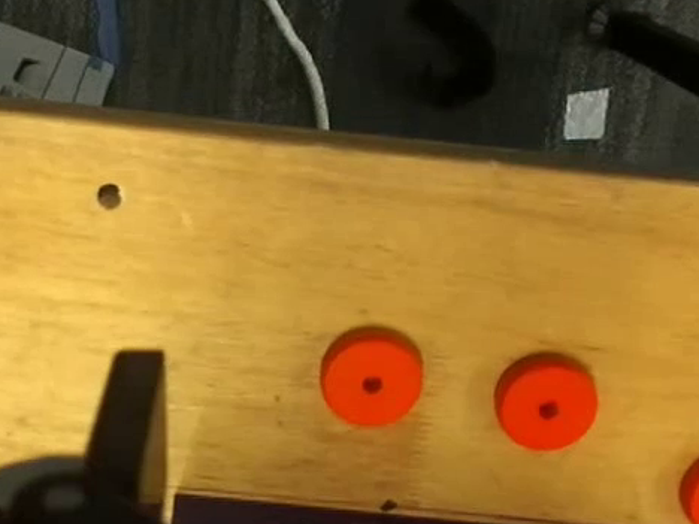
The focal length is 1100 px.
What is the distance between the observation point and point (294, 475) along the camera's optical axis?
42.0 cm

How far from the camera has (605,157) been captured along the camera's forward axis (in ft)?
4.292

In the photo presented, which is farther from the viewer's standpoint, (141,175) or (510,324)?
(510,324)

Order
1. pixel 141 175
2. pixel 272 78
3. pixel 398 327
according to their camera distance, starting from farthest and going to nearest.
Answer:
pixel 272 78 → pixel 398 327 → pixel 141 175

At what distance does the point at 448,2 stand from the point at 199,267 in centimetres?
90.7

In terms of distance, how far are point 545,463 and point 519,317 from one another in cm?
6.5

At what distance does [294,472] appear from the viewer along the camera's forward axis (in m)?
0.419

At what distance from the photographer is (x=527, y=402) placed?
1.330 feet

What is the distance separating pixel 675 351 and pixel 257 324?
0.153 metres

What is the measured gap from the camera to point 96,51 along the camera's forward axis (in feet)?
3.942

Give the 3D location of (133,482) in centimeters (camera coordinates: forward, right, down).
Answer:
(12.4, -2.5, 2.5)

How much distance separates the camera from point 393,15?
48.20 inches

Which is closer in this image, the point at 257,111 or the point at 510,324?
the point at 510,324

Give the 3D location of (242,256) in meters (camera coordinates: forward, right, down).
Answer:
(0.381, -0.038, -0.002)

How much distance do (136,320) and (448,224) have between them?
4.54 inches

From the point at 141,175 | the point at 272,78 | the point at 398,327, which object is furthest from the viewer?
the point at 272,78

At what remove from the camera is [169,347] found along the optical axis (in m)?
0.393

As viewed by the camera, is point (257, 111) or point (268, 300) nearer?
point (268, 300)

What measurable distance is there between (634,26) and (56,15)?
0.619 meters

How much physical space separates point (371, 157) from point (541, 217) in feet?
0.210

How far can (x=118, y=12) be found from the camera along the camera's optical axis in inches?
46.76

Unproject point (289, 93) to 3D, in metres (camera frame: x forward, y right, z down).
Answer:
(1.245, -0.070, -0.193)

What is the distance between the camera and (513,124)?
4.237ft
